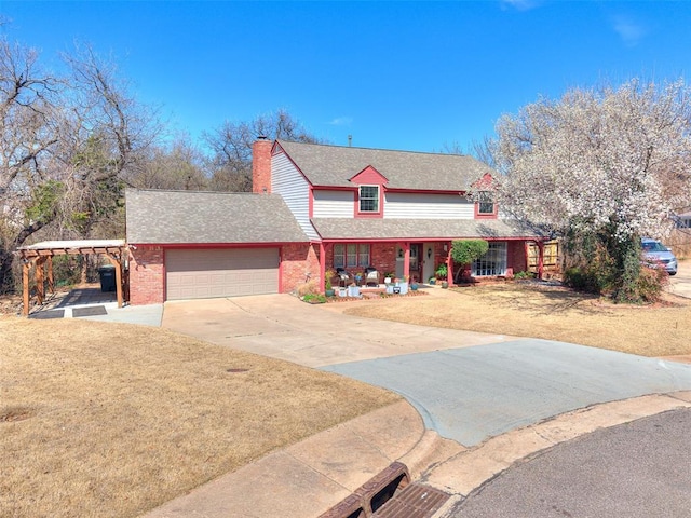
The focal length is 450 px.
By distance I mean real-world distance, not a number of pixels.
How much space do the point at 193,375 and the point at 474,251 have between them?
14.8m

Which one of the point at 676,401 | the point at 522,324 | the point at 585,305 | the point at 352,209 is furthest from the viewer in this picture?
the point at 352,209

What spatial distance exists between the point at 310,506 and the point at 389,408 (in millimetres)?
2595

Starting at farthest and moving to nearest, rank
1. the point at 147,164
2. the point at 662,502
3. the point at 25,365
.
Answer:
the point at 147,164
the point at 25,365
the point at 662,502

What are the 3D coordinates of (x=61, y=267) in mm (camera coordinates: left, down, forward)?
(13147, 374, 20641)

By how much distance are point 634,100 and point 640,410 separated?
12.8m

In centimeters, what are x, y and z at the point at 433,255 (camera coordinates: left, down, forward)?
(-427, -18, 2166)

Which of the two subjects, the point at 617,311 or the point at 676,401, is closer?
the point at 676,401

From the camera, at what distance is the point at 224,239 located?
17.2 metres

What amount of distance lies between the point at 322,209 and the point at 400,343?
9.72 m

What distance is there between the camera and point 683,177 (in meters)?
15.0

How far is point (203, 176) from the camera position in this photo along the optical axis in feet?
129

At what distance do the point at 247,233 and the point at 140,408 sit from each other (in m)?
12.0

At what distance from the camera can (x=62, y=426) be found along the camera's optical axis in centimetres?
571

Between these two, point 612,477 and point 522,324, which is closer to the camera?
point 612,477

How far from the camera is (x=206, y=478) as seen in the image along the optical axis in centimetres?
455

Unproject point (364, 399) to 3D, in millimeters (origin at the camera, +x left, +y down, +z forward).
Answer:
(-288, 2149, 6812)

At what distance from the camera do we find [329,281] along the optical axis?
1792cm

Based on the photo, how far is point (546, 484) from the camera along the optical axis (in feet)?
15.4

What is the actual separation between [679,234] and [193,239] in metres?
34.7

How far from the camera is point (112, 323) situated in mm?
12703

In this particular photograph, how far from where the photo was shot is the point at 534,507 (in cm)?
427

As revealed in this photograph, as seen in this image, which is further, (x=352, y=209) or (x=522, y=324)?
(x=352, y=209)
